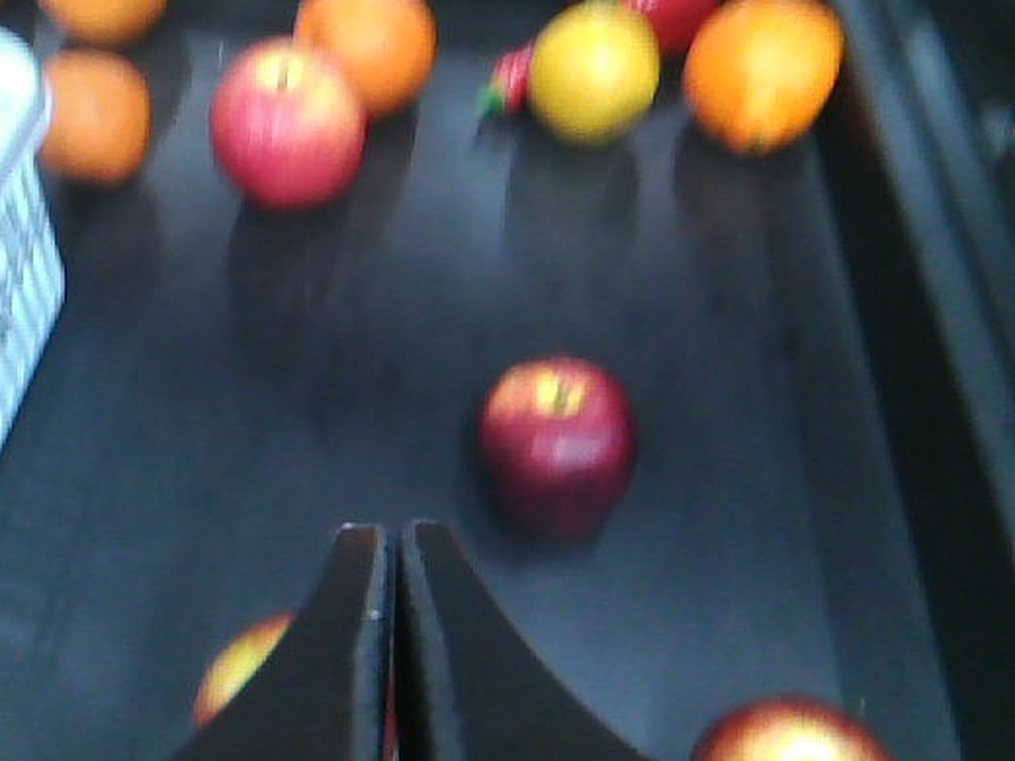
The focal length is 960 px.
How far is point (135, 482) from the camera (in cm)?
49.7
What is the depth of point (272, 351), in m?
0.55
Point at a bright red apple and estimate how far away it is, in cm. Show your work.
Location: (286, 116)
Endpoints: (229, 68), (346, 186)
Apparent size = √((346 − 229)² + (186 − 68)²) = 166 px
Physical size ≈ 10.0 cm
Distance from the camera = focal length × physical size ÷ apparent size = 960 × 10.0 ÷ 166 = 57.8 cm
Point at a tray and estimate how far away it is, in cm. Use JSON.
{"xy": [257, 384], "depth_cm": 53.8}
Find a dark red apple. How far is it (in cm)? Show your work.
Location: (556, 415)
Endpoints: (557, 357), (557, 537)
Apparent size = 537 − 357 = 180 px
Physical size ≈ 8.4 cm
Distance from the camera = focal length × physical size ÷ apparent size = 960 × 8.4 ÷ 180 = 44.8 cm
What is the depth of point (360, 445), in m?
0.51
